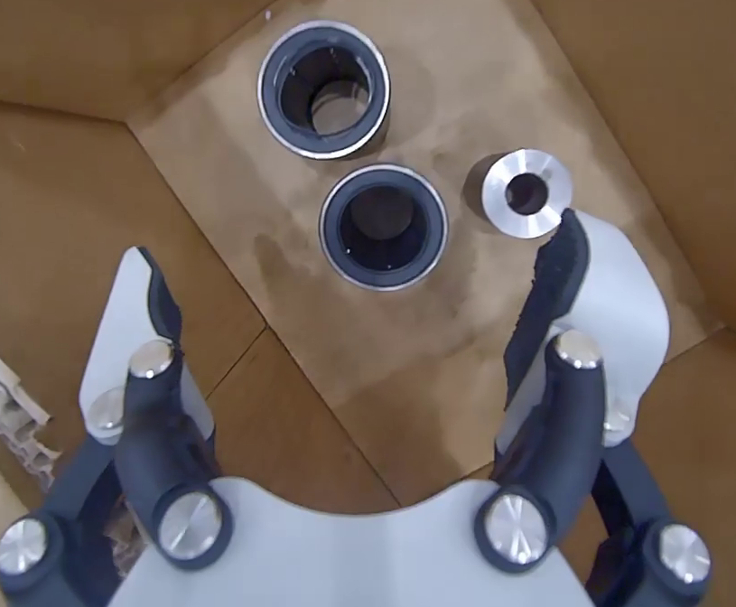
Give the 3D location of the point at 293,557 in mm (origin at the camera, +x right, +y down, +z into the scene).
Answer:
(-10, 32, 59)

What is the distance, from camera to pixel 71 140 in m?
0.177

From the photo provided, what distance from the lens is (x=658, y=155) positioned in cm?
18.5

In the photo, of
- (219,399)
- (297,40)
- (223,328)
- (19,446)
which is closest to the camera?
(19,446)

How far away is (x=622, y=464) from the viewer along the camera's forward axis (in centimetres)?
7.8

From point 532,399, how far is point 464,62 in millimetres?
187

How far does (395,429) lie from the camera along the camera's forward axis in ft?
0.891

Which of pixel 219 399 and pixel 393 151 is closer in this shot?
pixel 219 399

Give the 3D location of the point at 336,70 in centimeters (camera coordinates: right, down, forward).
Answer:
(-1.6, -10.6, 18.2)

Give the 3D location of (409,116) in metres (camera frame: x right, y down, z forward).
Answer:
(0.020, -0.098, 0.214)

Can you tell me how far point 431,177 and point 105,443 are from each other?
186 millimetres

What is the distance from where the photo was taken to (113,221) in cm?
17.7

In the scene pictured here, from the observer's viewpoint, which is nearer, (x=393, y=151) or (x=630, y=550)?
(x=630, y=550)

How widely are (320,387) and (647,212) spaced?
20.8 cm

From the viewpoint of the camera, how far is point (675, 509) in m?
0.182

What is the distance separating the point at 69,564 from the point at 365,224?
17.6 cm

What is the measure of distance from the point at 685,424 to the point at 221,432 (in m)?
0.209

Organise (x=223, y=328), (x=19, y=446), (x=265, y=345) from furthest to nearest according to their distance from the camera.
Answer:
1. (x=265, y=345)
2. (x=223, y=328)
3. (x=19, y=446)

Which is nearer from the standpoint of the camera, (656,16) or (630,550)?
(630,550)

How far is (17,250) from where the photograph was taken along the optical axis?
13.1 cm

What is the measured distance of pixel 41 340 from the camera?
12.5 cm

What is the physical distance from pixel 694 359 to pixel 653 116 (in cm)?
13.9

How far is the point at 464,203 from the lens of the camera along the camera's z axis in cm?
22.7
